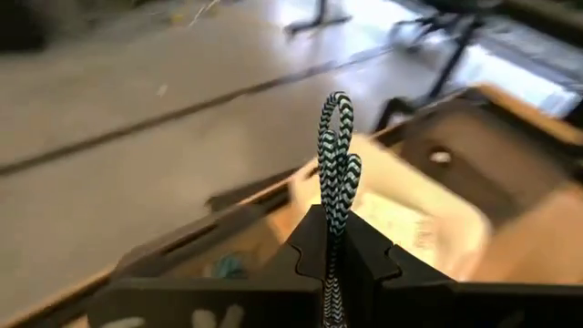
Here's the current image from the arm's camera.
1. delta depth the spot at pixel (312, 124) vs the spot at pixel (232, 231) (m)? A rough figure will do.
1.5
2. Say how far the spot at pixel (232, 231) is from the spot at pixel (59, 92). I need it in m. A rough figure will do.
2.1
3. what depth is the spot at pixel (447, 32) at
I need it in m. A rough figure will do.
2.6
